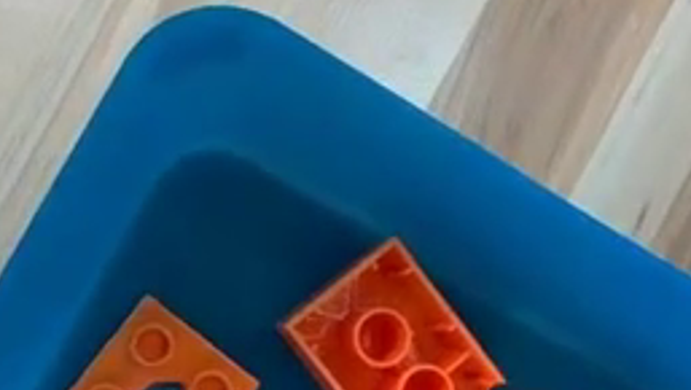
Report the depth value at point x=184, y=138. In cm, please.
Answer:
19.8 cm
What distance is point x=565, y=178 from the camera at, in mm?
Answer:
225 mm
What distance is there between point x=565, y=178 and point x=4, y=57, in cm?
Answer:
13.9 cm
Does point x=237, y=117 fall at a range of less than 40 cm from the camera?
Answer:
yep
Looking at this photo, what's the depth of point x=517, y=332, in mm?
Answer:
216 mm
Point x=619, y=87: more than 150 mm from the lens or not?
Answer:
yep
